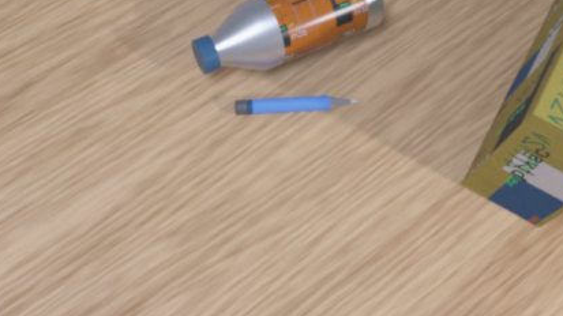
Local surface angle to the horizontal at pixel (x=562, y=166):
90 degrees
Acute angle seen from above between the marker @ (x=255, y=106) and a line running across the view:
6 degrees
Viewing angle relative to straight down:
24 degrees
